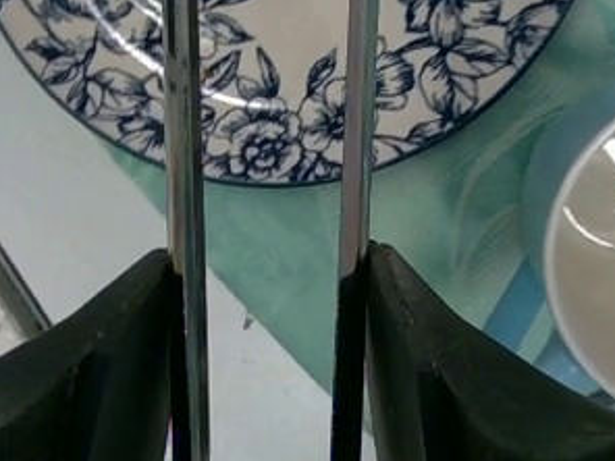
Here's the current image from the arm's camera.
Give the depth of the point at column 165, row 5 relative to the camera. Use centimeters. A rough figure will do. 28 cm
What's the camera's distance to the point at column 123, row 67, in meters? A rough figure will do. 0.28 m
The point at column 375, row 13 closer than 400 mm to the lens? Yes
